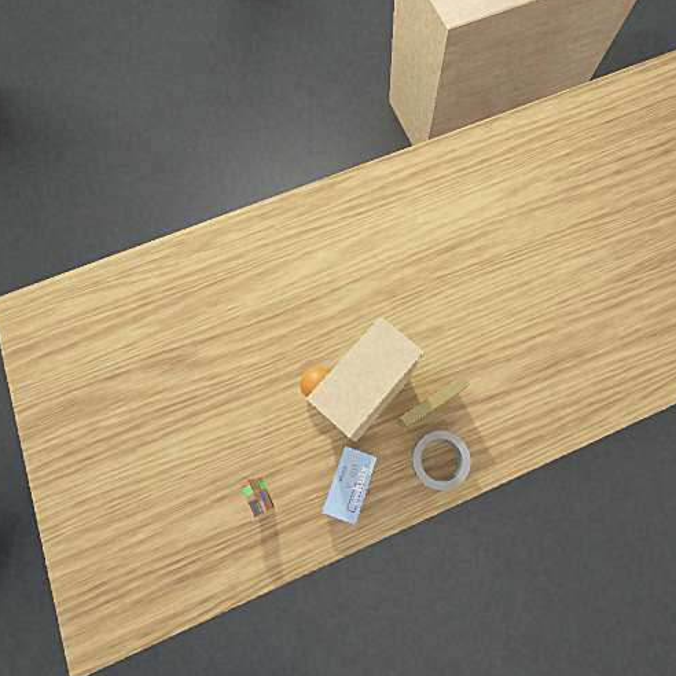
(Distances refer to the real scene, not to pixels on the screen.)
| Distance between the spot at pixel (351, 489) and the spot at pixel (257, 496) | 161 millimetres |
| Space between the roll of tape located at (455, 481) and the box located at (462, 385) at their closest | 31 millimetres |
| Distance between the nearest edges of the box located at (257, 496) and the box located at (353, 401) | 166 millimetres |
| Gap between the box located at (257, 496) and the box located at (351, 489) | 94 millimetres |
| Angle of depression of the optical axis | 74° |
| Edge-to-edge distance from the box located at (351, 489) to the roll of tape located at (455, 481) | 65 millimetres |
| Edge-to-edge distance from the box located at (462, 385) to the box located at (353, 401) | 34 millimetres |
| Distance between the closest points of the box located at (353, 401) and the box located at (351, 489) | 13 millimetres |
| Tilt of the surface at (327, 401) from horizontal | 0° |
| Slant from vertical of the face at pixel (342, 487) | 90° |
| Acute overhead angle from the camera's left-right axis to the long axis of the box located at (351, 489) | 70° |
